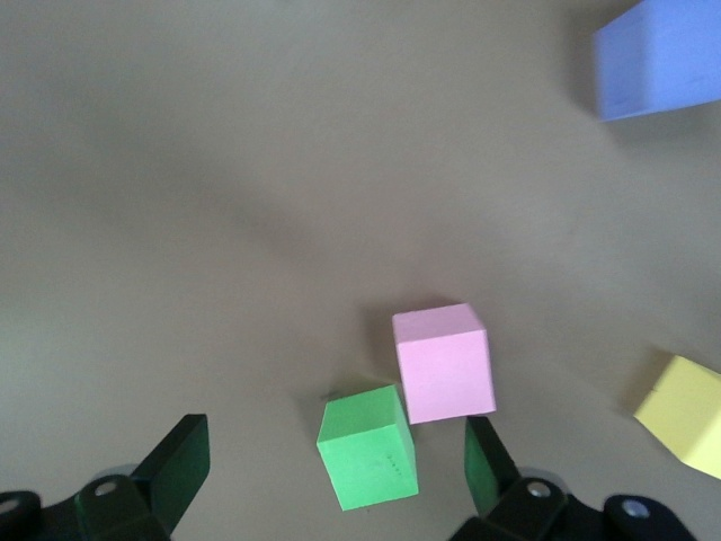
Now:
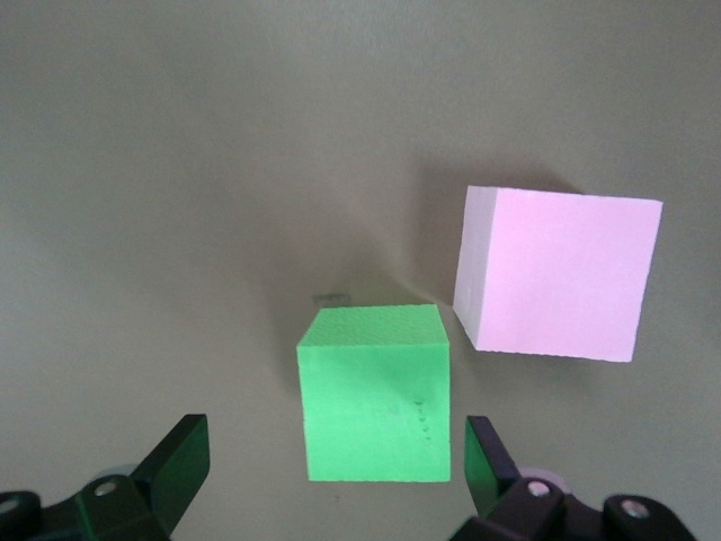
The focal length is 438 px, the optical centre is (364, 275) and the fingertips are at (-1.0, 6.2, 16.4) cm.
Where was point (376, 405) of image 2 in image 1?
[367, 463]
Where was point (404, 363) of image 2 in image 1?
[375, 438]
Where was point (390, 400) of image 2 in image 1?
[374, 459]
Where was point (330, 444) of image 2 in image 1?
[348, 489]
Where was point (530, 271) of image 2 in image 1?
[426, 378]
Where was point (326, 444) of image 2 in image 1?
[346, 490]
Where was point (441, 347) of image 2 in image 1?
[392, 426]
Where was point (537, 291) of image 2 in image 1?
[434, 387]
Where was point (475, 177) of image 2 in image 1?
[396, 308]
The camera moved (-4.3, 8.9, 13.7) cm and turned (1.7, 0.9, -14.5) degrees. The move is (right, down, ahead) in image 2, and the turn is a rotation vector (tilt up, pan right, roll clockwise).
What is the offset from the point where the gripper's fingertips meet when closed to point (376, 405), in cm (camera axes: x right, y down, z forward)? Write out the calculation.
Match in image 1: (367, 463)
Lens distortion: small
Corrected for the turn = (367, 463) rotated by (-1.7, -0.9, 14.5) degrees = (311, 472)
Shift in y = 472 - 405 = 67 px
Pixels from centre = 472 - 275 = 197 px
Depth = (focal length * move down - pixels from centre * move ahead) / shift = (438 * 8.9 - 197 * 13.7) / 67 = (3898.2 - 2698.9) / 67 = 1199.3 / 67 = 17.9 cm
Right of the camera = (x - centre x) * depth / focal length = (376 - 364) * 17.9 / 438 = 0.5 cm
Down from the camera = (y - centre y) * depth / focal length = (405 - 275) * 17.9 / 438 = 5.3 cm
Offset = (right, down, depth) - fingertips = (0.5, 5.3, 17.9) - (-1.0, 6.2, 16.4) = (1.5, -0.9, 1.5) cm
Between the fingers? no
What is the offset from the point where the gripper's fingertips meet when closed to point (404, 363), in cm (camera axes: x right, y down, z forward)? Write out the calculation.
Match in image 1: (375, 438)
Lens distortion: small
Corrected for the turn = (375, 438) rotated by (-1.7, -0.9, 14.5) degrees = (325, 450)
Shift in y = 450 - 363 = 87 px
Pixels from centre = 450 - 275 = 175 px
Depth = (focal length * move down - pixels from centre * move ahead) / shift = (438 * 8.9 - 175 * 13.7) / 87 = (3898.2 - 2397.5) / 87 = 1500.7 / 87 = 17.2 cm
Right of the camera = (x - centre x) * depth / focal length = (404 - 364) * 17.2 / 438 = 1.6 cm
Down from the camera = (y - centre y) * depth / focal length = (363 - 275) * 17.2 / 438 = 3.5 cm
Offset = (right, down, depth) - fingertips = (1.6, 3.5, 17.2) - (-1.0, 6.2, 16.4) = (2.6, -2.7, 0.8) cm
Between the fingers? no
